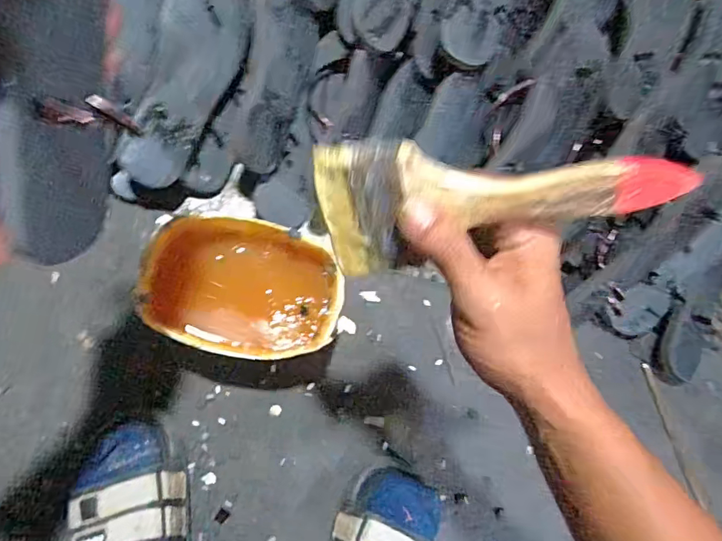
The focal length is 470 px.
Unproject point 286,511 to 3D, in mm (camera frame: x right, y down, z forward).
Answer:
(-81, 261, 505)

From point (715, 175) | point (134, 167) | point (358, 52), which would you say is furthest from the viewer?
point (715, 175)

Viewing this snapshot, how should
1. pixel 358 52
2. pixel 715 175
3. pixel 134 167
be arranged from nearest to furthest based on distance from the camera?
1. pixel 134 167
2. pixel 358 52
3. pixel 715 175

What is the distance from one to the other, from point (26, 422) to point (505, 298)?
1.621ft

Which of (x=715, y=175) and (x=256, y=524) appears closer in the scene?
(x=256, y=524)

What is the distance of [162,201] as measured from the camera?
524 mm

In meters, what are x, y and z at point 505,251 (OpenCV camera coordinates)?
(0.071, -0.009, 0.240)

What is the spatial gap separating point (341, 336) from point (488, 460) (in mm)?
235

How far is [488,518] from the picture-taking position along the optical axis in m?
0.558

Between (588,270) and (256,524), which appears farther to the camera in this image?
(588,270)

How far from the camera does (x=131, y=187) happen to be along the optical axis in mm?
504

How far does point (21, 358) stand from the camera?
470 mm

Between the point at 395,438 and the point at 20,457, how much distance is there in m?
0.393

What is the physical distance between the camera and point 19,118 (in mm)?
190

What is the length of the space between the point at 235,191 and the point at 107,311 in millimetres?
198

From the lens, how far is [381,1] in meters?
0.516

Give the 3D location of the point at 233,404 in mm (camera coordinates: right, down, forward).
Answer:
(-141, 149, 510)

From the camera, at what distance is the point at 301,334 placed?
0.480m

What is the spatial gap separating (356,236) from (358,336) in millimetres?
314

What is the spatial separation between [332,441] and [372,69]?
0.421 metres

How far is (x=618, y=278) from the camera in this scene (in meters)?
0.559

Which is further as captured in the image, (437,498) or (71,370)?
(437,498)

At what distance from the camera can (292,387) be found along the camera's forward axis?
0.527m
